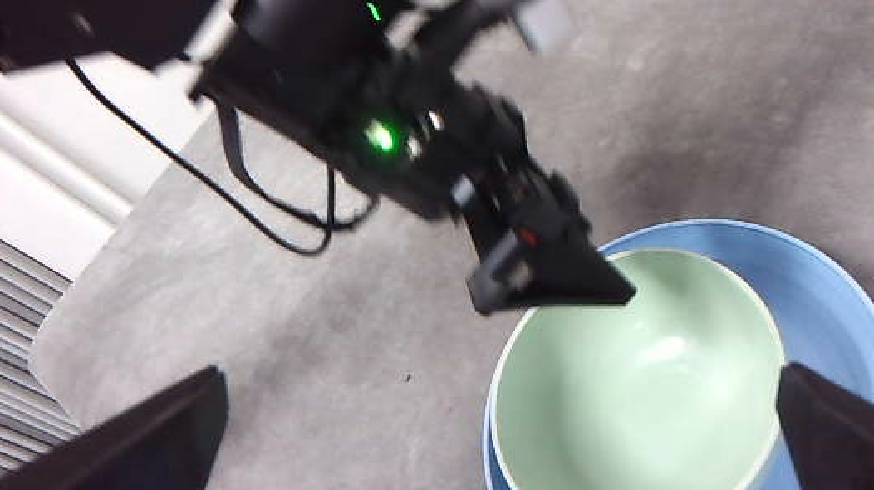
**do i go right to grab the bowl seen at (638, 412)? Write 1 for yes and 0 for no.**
1

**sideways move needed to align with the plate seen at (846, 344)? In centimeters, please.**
15.5 centimeters right, approximately.

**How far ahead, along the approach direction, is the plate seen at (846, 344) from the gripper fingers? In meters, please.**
0.190 meters in the pointing direction.

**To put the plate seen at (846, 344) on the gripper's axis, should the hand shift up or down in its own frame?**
You'd move down.

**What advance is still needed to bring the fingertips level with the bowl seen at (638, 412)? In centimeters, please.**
Looks like 20.3 centimeters.

